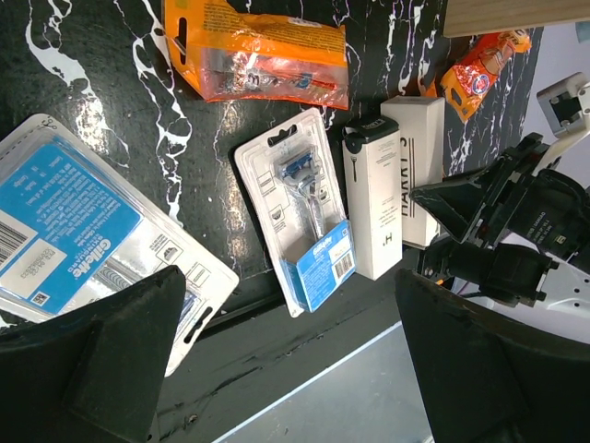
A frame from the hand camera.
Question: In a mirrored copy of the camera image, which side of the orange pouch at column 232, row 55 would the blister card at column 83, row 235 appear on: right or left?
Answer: right

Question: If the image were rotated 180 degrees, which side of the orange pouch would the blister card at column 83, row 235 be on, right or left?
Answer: right

